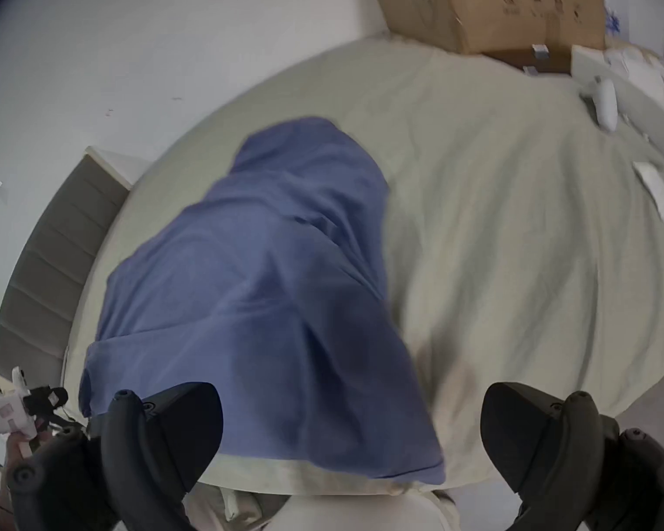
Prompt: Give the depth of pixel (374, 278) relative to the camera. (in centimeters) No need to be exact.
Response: 18 centimeters

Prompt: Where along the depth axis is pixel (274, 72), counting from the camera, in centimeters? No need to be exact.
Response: 81 centimeters

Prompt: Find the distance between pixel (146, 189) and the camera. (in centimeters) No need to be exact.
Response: 73 centimeters

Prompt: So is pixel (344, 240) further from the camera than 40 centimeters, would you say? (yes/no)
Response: No

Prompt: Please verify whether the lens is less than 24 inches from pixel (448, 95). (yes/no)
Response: Yes

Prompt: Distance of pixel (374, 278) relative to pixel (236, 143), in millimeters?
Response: 449 millimeters

